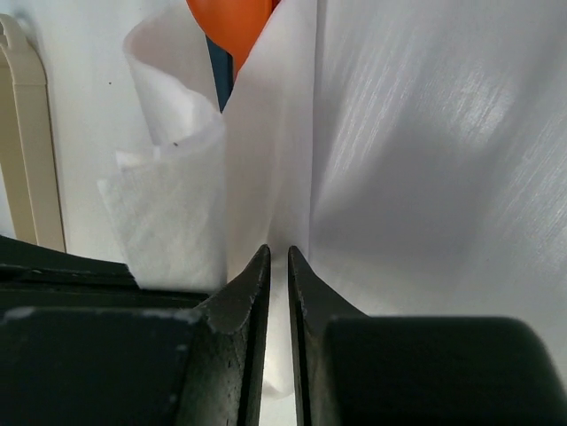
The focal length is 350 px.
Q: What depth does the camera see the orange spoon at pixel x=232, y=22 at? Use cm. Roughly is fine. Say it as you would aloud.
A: Twelve centimetres.
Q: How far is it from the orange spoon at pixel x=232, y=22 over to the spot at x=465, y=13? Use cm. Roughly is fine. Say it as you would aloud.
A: Seven centimetres.
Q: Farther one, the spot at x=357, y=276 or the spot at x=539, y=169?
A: The spot at x=357, y=276.
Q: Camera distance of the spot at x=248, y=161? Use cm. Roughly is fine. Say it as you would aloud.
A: Fourteen centimetres.
